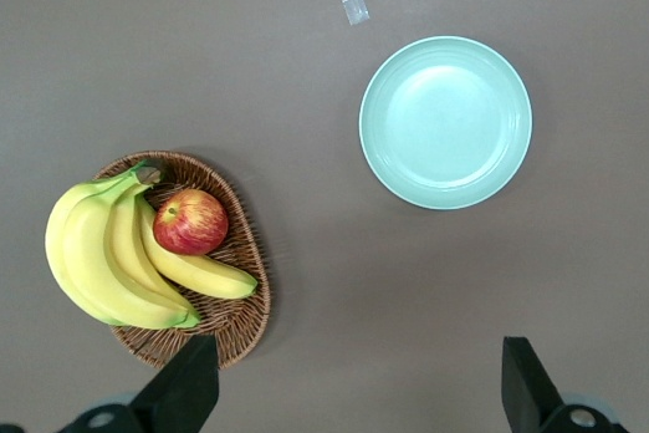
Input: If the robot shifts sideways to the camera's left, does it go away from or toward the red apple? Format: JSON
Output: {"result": "toward"}
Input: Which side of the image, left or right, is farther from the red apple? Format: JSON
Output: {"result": "right"}
